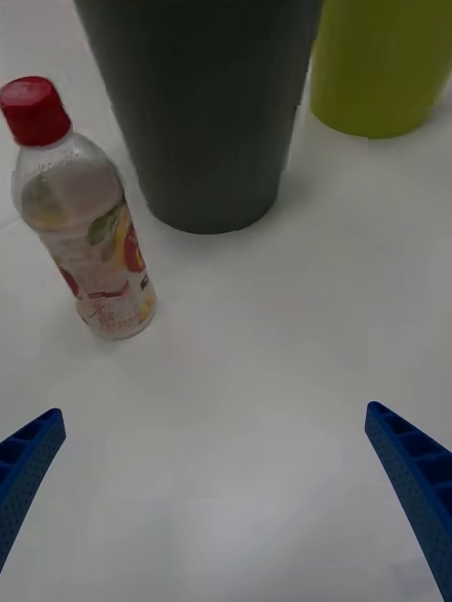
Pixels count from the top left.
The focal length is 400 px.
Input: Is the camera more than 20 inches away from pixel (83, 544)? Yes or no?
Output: No.
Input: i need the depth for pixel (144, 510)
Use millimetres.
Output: Roughly 281 millimetres.
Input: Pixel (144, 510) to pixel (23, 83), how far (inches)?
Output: Roughly 10.8 inches.
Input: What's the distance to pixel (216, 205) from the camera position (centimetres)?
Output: Roughly 38.4 centimetres.
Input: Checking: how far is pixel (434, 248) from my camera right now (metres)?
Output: Roughly 0.406 metres.
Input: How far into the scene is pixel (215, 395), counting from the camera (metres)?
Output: Roughly 0.326 metres.
